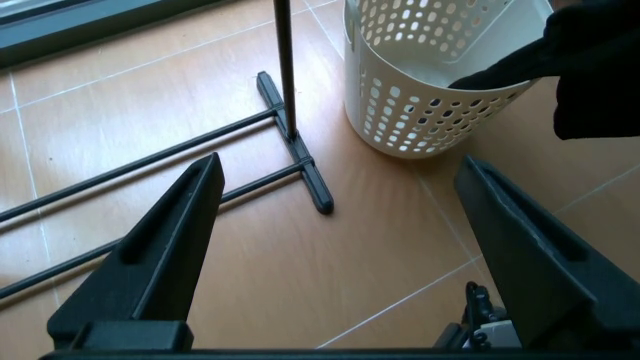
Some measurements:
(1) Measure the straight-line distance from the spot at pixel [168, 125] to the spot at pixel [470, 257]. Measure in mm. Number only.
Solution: 728
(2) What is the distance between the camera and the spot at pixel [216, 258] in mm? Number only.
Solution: 652
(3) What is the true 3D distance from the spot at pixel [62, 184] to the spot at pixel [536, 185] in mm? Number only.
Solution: 1056
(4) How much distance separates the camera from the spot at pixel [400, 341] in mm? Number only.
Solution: 615
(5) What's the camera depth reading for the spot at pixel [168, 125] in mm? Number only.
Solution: 750
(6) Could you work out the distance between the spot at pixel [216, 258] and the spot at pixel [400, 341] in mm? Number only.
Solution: 391
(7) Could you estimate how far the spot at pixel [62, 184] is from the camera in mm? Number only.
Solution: 690
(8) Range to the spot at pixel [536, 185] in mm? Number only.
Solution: 753
